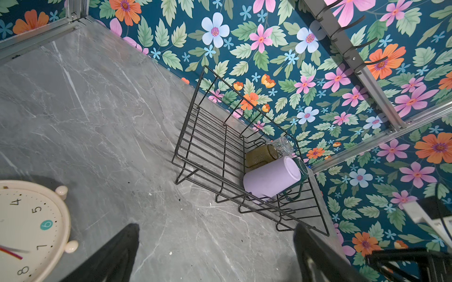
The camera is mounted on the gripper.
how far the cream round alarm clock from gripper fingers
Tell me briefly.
Approximately 23.5 centimeters.
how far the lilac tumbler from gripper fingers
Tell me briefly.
Approximately 32.3 centimeters.
